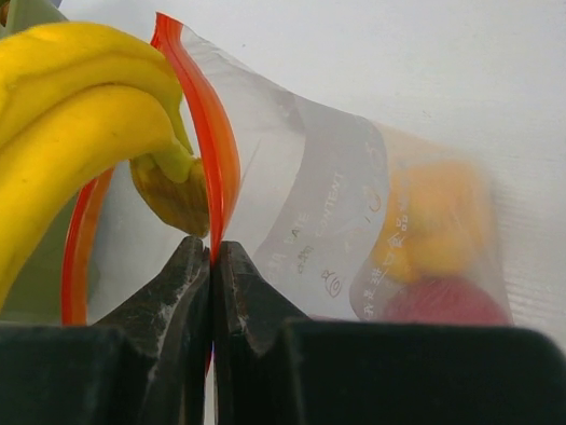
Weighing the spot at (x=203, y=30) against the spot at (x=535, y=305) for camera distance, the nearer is the spot at (x=535, y=305).
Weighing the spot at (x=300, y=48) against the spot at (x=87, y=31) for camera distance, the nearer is the spot at (x=87, y=31).
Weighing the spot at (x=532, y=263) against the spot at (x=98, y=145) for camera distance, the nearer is the spot at (x=98, y=145).
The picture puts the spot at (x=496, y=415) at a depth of 3.3 centimetres.
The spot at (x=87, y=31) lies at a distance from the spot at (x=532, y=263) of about 31.2 centimetres.
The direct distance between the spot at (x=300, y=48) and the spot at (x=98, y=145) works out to 35.6 centimetres.
